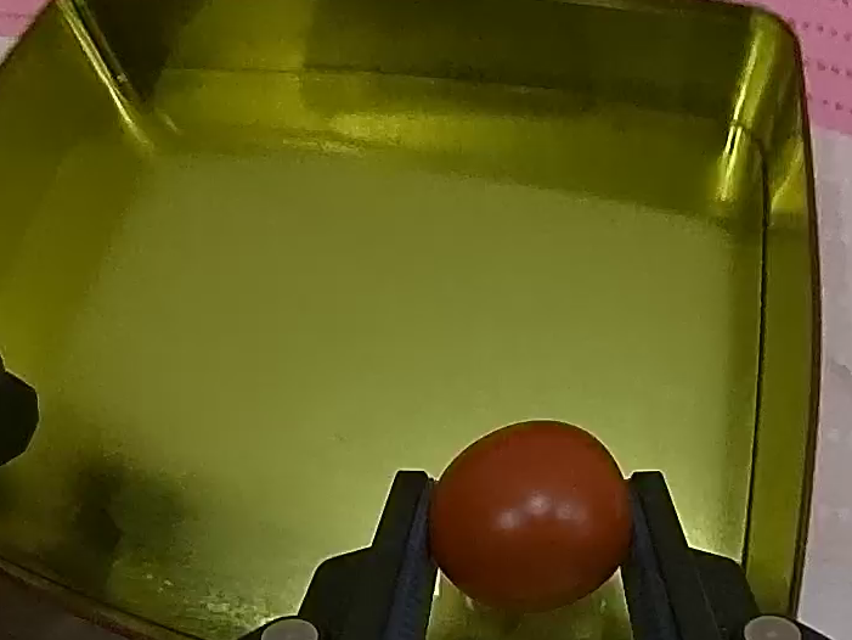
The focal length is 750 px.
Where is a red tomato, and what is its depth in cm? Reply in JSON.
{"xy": [532, 515], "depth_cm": 10.0}
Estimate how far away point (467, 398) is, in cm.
18.3
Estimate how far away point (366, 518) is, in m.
0.169
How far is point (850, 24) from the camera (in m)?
0.243
